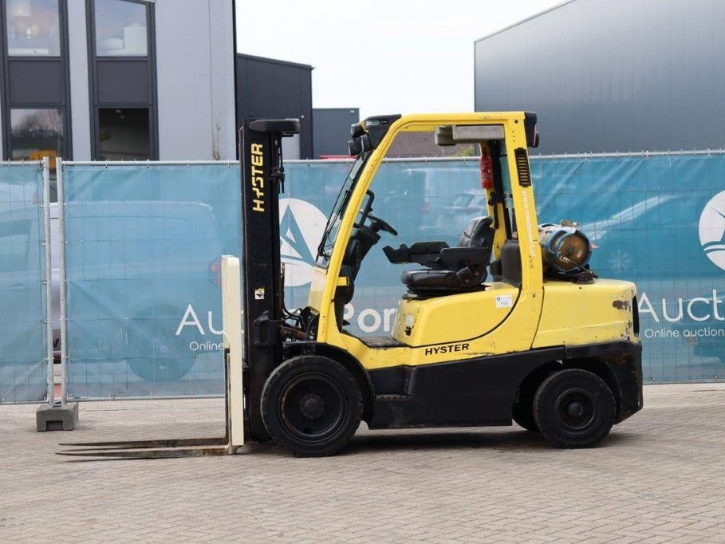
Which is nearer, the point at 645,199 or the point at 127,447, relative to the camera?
the point at 127,447

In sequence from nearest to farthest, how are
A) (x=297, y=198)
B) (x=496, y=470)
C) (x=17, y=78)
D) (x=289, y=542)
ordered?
(x=289, y=542) → (x=496, y=470) → (x=297, y=198) → (x=17, y=78)

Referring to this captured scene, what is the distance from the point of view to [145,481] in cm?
776

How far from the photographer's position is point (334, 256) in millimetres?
8428

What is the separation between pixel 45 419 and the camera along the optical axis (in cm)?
1022

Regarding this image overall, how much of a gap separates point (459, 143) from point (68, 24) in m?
21.7

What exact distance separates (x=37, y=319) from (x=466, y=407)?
4.28 meters

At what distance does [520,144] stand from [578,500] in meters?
2.95

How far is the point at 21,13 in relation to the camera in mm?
28273

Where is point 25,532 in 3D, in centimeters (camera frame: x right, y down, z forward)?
(-191, 148, 639)

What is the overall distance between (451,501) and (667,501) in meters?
1.29

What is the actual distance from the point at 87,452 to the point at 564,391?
375 cm

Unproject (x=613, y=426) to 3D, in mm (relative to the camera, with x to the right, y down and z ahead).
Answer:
(2154, 1324, 9718)

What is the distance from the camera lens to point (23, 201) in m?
10.4

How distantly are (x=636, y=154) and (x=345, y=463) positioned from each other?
15.0 feet

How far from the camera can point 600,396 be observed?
8.64 metres

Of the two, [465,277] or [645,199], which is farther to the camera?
[645,199]

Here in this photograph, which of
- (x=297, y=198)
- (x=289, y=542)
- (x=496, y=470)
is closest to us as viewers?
(x=289, y=542)

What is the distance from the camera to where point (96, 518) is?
6703 mm

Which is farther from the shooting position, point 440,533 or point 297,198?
point 297,198

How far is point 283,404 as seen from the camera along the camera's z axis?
8393 millimetres

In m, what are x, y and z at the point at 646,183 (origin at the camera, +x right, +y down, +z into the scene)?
(2.71, -0.85, 10.83)

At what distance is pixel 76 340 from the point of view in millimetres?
10489
